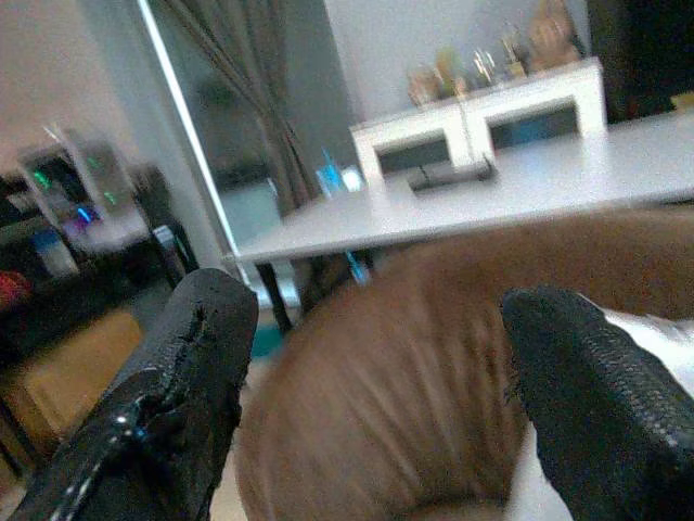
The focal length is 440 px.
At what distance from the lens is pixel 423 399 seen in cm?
60.3

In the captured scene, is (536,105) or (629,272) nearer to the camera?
(629,272)

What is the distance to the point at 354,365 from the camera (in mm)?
609

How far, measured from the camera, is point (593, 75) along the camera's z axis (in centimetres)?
109.3

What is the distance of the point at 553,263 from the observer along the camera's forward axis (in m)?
0.556

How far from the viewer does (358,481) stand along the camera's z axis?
589mm

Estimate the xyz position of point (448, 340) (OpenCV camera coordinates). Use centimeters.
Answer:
(13.5, 11.3, 60.0)

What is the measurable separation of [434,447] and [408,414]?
0.059m

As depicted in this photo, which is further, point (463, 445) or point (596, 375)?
point (463, 445)

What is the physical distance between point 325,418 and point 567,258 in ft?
1.215

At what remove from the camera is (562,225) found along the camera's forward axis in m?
0.583

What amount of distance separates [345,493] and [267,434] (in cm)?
13.0

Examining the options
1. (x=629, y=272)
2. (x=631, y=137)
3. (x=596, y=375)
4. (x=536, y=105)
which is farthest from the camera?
(x=536, y=105)

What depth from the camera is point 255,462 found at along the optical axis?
1.865 feet

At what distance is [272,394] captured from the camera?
595mm

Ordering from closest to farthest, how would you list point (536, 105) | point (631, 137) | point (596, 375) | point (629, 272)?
point (596, 375)
point (629, 272)
point (631, 137)
point (536, 105)

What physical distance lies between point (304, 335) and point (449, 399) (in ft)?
0.720

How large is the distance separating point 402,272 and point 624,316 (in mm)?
284

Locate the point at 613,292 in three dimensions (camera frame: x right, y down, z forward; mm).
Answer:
(306, 41, 511)

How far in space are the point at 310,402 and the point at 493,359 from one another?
24.6 centimetres

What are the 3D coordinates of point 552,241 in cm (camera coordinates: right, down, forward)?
(26.3, -2.0, 57.0)

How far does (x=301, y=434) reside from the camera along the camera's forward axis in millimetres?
575
